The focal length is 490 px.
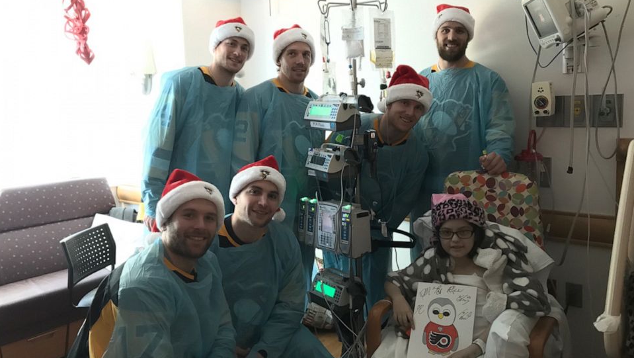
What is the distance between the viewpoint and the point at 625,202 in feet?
5.12

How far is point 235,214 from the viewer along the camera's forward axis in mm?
2024

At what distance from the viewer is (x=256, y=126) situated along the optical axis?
2.47 metres

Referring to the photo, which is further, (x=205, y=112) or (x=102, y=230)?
(x=102, y=230)

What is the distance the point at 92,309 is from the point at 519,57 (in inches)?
89.1

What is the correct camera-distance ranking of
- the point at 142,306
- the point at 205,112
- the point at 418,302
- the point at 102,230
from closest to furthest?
the point at 142,306 < the point at 418,302 < the point at 205,112 < the point at 102,230

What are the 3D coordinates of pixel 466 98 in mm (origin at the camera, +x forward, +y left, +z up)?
(2464, -754, 404)

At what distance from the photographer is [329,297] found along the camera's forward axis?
6.69 feet

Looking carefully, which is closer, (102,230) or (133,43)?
(102,230)

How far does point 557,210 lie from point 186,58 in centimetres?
275

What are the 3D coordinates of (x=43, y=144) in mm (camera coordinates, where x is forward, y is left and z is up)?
(3871, 2155, 271)

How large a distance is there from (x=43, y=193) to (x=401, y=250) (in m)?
2.57

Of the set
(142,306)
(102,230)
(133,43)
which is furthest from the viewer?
(133,43)

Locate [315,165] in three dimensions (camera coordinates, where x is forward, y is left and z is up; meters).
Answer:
(2.12, 0.01, 0.06)

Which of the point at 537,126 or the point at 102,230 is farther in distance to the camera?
the point at 102,230

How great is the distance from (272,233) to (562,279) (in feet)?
5.08

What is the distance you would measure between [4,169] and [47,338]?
142 centimetres

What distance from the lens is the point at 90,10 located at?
4.06 m

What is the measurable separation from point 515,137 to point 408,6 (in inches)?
39.5

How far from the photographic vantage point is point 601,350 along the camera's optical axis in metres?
2.42

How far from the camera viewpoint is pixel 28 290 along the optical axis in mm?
3044

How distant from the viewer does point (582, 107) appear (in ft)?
7.72

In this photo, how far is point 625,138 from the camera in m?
2.26
